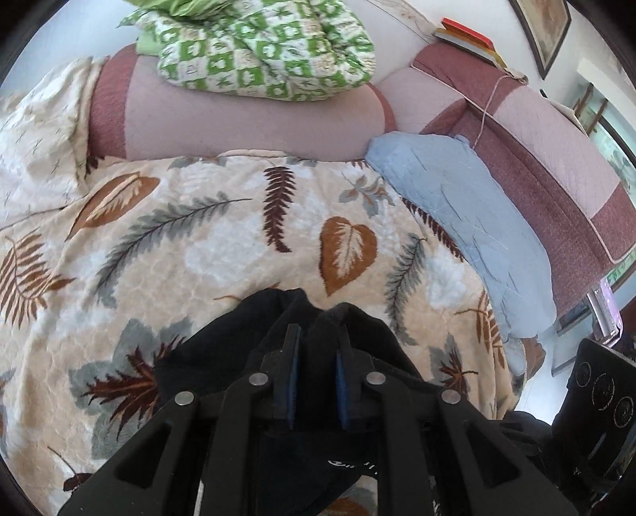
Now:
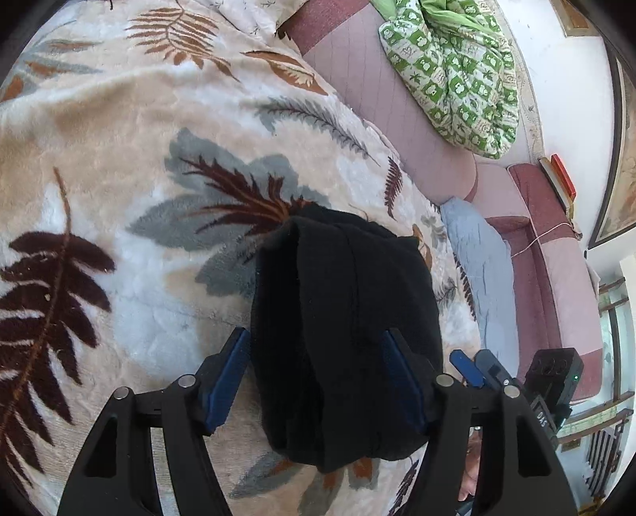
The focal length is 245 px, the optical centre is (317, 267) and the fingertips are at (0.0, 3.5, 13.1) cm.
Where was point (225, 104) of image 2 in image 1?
[76, 318]
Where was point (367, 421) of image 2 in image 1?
out of view
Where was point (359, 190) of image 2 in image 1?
[225, 264]
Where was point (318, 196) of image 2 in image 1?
[177, 327]
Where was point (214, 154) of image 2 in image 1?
[92, 374]
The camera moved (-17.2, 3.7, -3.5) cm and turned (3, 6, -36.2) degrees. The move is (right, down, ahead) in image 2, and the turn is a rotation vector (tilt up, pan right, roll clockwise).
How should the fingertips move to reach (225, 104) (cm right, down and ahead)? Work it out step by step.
In image 1: (76, 318)
Lens distortion: too large to triangulate
Depth ≈ 16.2 cm
Right of the camera ≈ -7.7 cm
Down from the camera ≈ -13.7 cm
From the fingertips = (right, down, depth) - fingertips = (-7.7, -13.7, 16.2) - (0.0, 3.5, 13.1) = (-7.7, -17.2, 3.1) cm
Between the fingers? no
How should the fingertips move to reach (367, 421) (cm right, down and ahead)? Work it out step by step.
In image 1: out of view, so can't triangulate
Depth ≈ 11.2 cm
Right of the camera ≈ 2.8 cm
Down from the camera ≈ 8.4 cm
From the fingertips = (right, down, depth) - fingertips = (2.8, 8.4, 11.2) - (0.0, 3.5, 13.1) = (2.8, 4.9, -1.9) cm
Between the fingers? no
